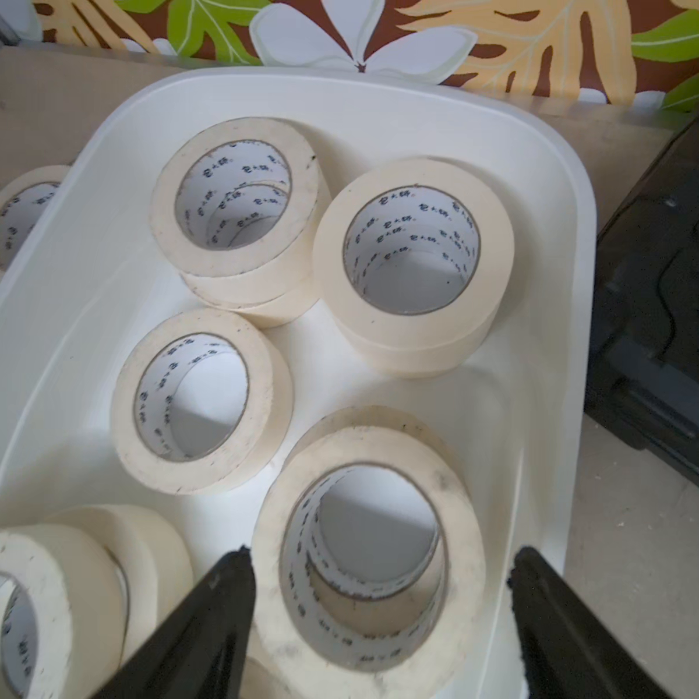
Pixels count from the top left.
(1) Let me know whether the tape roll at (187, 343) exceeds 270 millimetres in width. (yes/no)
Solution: no
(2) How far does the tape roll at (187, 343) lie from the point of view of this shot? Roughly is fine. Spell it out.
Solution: two hundred seventy-eight millimetres
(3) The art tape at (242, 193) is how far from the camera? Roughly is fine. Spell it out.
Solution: three hundred seven millimetres
